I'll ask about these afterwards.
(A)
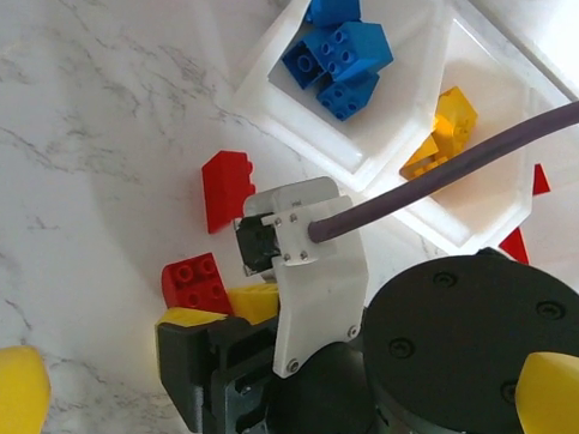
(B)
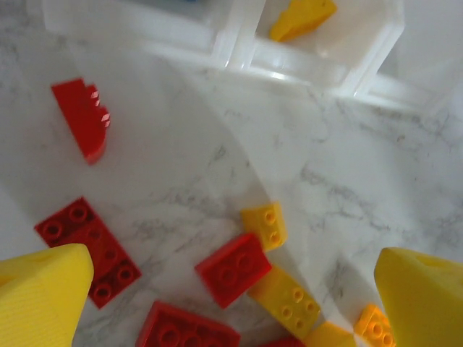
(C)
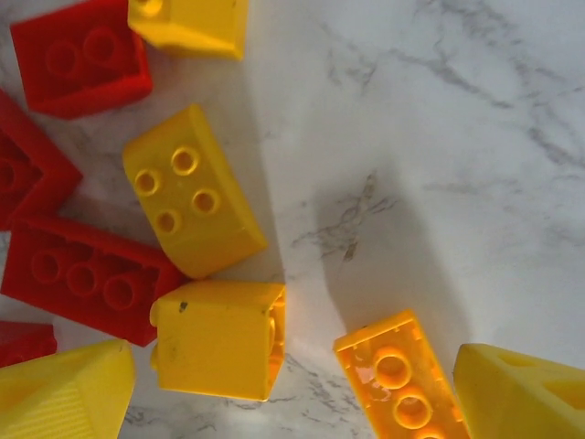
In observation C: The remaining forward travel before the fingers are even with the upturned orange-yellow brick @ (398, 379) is 24 millimeters.
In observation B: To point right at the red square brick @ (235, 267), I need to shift 1 millimeter to the right and 90 millimeters down.
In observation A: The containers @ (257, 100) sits 251 millimeters from the gripper's fingertips.
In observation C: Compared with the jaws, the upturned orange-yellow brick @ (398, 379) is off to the right.
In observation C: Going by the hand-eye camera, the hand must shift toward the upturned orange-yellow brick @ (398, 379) down.
